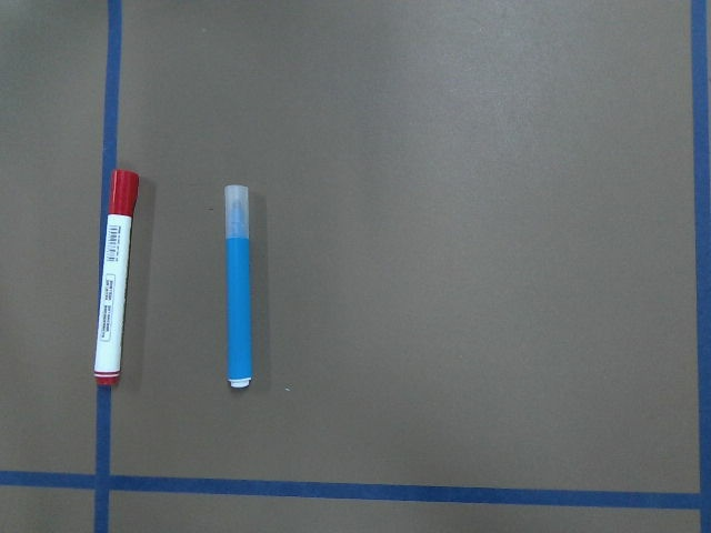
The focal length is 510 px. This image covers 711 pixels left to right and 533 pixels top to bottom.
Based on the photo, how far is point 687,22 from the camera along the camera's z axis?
33.9 centimetres

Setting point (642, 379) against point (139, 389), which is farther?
point (139, 389)

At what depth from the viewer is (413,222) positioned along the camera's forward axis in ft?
1.129

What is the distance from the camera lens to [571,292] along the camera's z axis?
33.4 centimetres

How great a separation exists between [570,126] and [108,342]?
1.113ft

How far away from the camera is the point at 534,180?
34.0 centimetres

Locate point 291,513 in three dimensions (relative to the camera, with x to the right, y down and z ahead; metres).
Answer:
(-0.042, 0.164, 0.338)

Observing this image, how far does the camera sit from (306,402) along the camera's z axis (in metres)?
0.342

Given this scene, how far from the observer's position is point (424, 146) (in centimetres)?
34.7

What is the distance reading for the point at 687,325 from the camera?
328 mm

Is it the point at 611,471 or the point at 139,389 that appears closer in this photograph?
the point at 611,471

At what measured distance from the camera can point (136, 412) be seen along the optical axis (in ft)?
1.147

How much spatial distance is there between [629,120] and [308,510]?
0.333 metres

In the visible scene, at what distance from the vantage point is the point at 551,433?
330 millimetres

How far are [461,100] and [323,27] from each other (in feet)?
0.357

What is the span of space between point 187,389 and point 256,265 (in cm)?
9.6

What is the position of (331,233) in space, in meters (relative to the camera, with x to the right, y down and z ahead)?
(-0.016, -0.021, 0.348)

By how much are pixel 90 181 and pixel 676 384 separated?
41.6 centimetres

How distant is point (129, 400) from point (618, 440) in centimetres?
32.4

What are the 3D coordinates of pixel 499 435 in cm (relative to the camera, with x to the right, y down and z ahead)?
(9.3, 11.1, 33.2)
